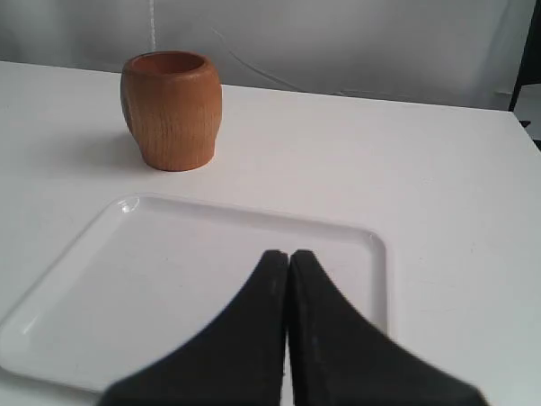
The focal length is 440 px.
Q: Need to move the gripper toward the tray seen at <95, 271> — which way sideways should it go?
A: Left.
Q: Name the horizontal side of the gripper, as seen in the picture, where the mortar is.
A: Left.
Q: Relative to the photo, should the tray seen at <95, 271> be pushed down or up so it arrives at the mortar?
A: Up.
